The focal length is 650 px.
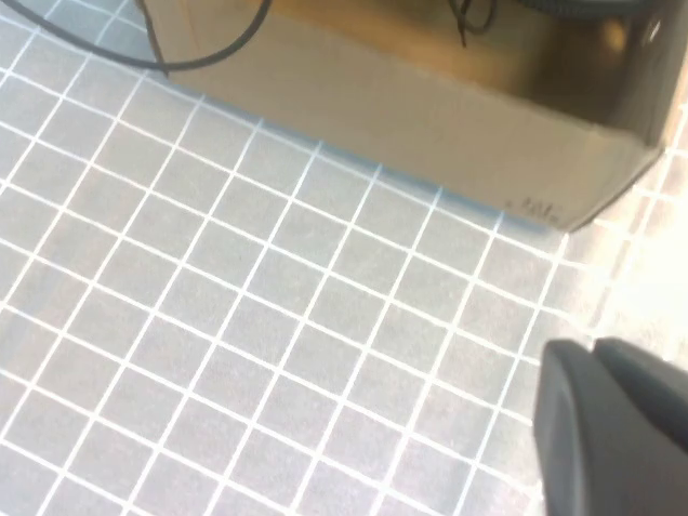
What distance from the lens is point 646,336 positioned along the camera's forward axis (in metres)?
0.45

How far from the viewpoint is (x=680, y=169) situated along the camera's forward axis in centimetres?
48.8

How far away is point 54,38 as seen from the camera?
0.51 meters

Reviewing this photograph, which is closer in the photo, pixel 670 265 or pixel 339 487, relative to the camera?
pixel 339 487

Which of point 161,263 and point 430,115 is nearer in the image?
point 430,115

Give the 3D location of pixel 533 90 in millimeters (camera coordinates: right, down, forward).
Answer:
(143, -126, 497)

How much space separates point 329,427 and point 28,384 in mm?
202

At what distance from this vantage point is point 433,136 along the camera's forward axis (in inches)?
16.09

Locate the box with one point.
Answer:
[432, 118]

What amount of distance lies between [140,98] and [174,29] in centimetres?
9.8

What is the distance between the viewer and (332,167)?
484 mm

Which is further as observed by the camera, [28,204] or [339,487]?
[28,204]

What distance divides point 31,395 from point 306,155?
0.25 m

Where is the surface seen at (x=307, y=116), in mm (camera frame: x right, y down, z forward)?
(-25, -98, 453)

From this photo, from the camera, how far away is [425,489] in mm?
421

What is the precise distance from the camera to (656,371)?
4.01 inches

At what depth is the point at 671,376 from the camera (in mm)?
100

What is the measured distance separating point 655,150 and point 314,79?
0.20 meters
